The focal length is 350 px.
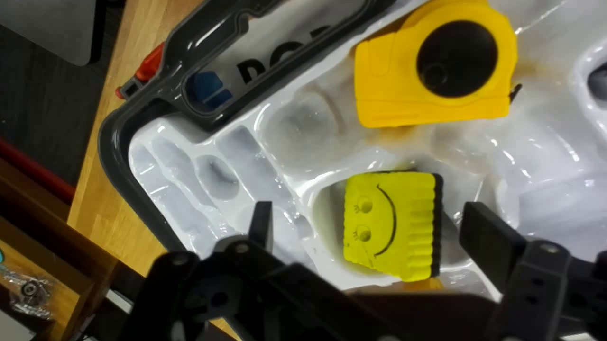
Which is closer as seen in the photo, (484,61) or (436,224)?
(484,61)

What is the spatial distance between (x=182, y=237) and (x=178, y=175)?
1.78 inches

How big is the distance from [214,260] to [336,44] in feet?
0.329

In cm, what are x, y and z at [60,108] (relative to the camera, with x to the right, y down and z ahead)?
(-95.4, -25.2, 136.9)

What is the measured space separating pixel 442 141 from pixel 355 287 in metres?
0.094

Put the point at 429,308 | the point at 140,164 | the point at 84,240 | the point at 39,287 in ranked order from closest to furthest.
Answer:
the point at 429,308
the point at 140,164
the point at 39,287
the point at 84,240

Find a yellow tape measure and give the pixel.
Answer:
[436, 66]

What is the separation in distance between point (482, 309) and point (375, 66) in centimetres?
9.8

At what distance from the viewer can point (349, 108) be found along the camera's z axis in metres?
0.169

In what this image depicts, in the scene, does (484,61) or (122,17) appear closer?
(484,61)

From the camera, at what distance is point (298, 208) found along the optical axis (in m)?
0.183

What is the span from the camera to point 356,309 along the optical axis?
79 millimetres

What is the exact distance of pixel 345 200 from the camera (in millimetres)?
184

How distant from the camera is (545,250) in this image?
0.113 m

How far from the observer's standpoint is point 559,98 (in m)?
0.138

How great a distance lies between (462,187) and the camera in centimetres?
17.4

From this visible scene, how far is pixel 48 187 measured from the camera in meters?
1.537

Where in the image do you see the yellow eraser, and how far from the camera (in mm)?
[391, 224], 160 mm

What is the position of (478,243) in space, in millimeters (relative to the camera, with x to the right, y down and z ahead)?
(73, 30, 145)
